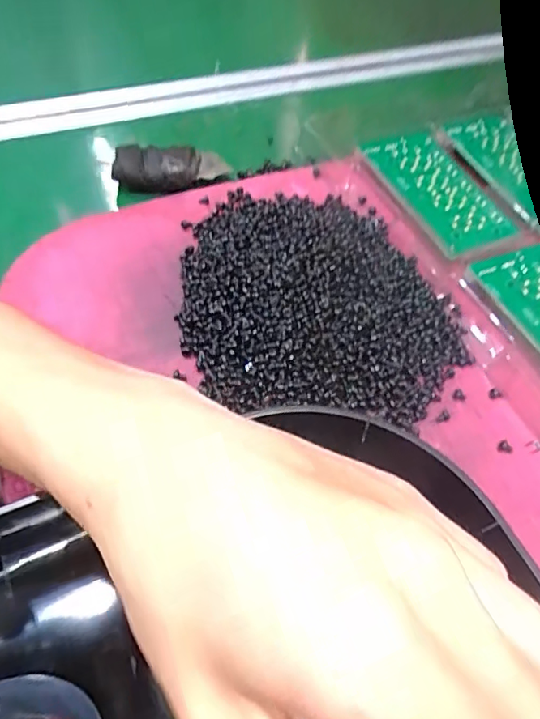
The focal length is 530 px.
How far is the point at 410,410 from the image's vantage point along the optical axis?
24.6cm

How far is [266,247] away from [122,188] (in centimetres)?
11.9

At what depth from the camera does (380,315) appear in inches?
10.32

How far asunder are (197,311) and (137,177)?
0.387 feet

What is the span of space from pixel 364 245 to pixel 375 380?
0.247 ft

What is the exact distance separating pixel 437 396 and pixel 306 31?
3.325 feet

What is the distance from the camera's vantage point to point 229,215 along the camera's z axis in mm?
300

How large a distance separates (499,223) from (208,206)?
0.174 meters

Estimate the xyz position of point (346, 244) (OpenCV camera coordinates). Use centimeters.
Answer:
(3.9, -5.9, 27.1)

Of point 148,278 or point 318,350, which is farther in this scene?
point 148,278

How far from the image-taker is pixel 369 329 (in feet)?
0.843

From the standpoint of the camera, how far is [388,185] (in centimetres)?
31.9

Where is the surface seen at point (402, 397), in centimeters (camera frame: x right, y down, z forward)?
(6.3, 1.8, 24.8)

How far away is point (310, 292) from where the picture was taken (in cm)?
25.2

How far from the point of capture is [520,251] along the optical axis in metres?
0.298

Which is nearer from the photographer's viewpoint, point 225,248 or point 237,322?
point 237,322

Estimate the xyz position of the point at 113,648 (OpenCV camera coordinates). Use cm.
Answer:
(-5.4, 10.0, 18.1)

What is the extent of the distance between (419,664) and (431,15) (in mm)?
1403

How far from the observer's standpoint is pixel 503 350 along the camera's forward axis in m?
0.267

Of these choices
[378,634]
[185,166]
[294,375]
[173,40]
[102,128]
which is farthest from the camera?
[173,40]

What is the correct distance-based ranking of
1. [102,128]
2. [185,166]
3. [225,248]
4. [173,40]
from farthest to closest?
[173,40] → [102,128] → [185,166] → [225,248]

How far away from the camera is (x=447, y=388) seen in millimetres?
256

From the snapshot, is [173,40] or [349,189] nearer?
[349,189]
